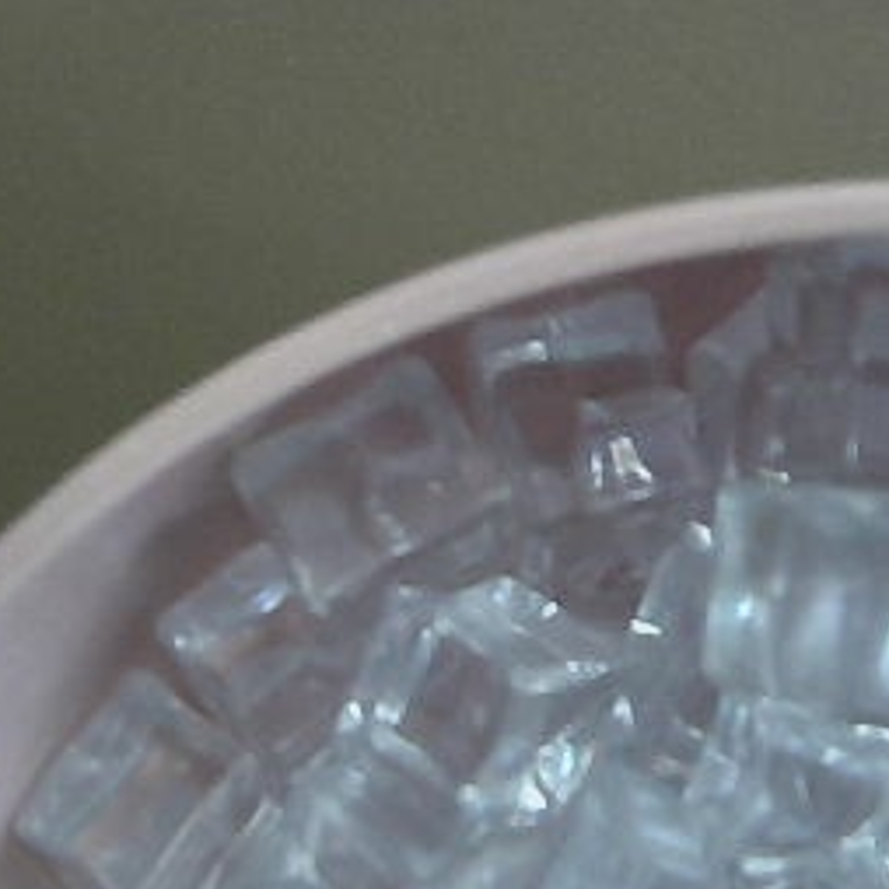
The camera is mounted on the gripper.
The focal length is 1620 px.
Q: Can I get the width of the ice chunk at [379, 488]? Use a full sentence.
A: From the image, the width of the ice chunk at [379, 488] is estimated at 2.4 cm.
Q: So how far away from us is the ice chunk at [379, 488] in this picture? Use a full sentence.
A: The camera sees the ice chunk at [379, 488] at a depth of 17.2 cm.
